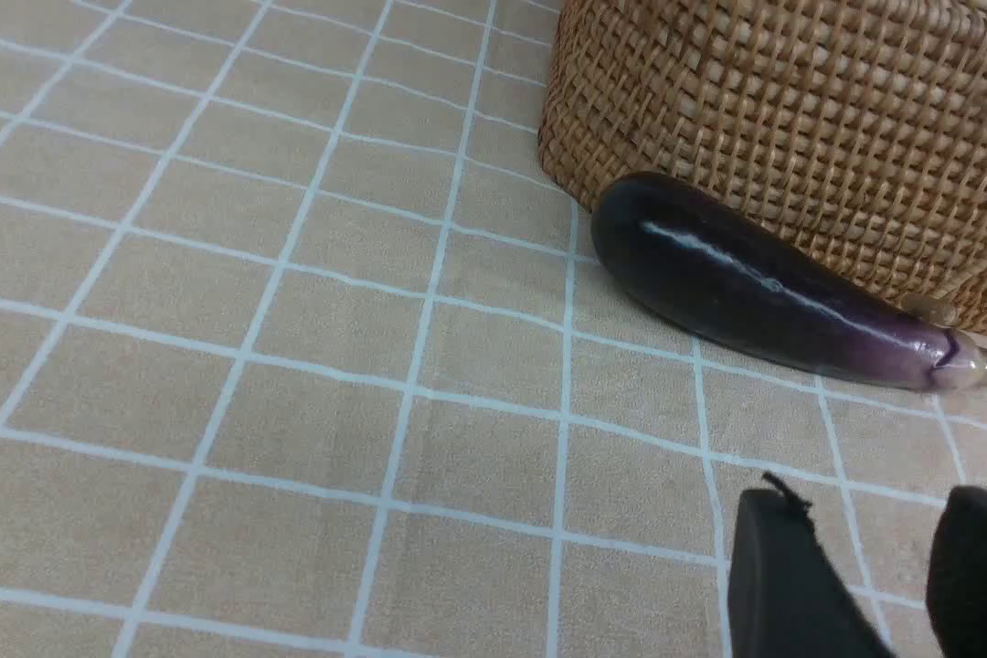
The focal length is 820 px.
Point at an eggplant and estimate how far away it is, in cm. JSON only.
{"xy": [702, 266], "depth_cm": 27.7}
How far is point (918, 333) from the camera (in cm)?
30.2
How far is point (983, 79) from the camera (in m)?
0.260
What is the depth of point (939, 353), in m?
0.307
